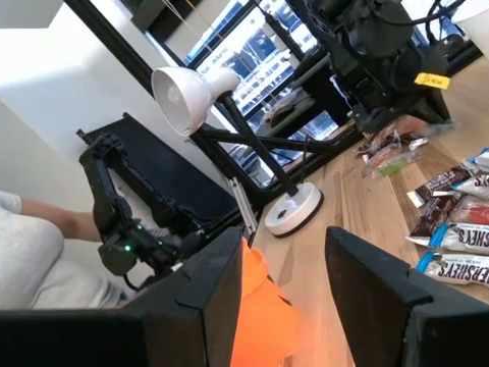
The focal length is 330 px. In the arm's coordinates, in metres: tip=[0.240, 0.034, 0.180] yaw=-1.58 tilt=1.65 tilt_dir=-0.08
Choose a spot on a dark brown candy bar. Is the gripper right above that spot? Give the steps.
Dark brown candy bar: pixel (456, 174)
Going straight down, the gripper lands: below the image
Offset right in the image ≈ 0.145 m
Offset up in the image ≈ 0.278 m
Image right, in the arm's axes = (cos(yaw), sin(yaw)) = (cos(-1.58), sin(-1.58)) = (-0.009, -1.000)
Image up, in the arm's axes = (-sin(yaw), cos(yaw)) = (1.000, -0.009)
Move = offset right * image right + offset up * image up = 0.145 * (-0.009, -1.000) + 0.278 * (1.000, -0.009) = (0.277, -0.148) m
Goal = tip + move = (0.240, 0.034) + (0.277, -0.148) = (0.517, -0.114) m
Length of the move = sqrt(0.277^2 + (-0.148)^2) = 0.314 m
Lined up (within 0.02 m)? 0.314 >= 0.02, so no
